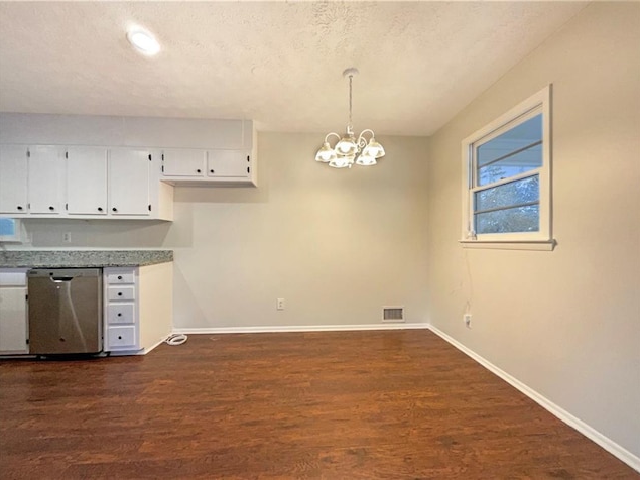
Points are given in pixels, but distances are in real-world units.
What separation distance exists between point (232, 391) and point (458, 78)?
3.03 m

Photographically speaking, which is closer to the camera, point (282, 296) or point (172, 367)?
point (172, 367)

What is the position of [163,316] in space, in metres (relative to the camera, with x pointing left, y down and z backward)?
(1.78, 0.87, -3.10)

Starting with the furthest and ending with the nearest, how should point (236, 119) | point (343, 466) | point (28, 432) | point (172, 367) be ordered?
point (236, 119)
point (172, 367)
point (28, 432)
point (343, 466)

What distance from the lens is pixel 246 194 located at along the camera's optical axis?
3330mm

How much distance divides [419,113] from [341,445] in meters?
2.94

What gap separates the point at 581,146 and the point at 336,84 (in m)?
1.73

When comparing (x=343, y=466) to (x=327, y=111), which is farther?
(x=327, y=111)

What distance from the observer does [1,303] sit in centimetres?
252

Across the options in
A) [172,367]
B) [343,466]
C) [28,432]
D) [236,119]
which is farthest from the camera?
[236,119]

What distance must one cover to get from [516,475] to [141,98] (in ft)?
12.4

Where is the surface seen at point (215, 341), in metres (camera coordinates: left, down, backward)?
(1.17, 1.13, -3.03)

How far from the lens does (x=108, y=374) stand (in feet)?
7.50

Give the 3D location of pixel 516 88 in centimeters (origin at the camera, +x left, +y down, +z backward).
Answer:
(-149, -115, -204)

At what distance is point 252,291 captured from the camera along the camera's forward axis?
3.34 m

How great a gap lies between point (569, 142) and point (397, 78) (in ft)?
4.16

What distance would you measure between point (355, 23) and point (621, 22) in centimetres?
136

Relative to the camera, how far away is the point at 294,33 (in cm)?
172

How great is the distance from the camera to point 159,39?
1.77m

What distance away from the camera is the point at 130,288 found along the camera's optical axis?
2641 millimetres

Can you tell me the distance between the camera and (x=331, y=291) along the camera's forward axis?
341 cm

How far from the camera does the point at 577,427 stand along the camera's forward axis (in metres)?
1.60

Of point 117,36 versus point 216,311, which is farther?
point 216,311
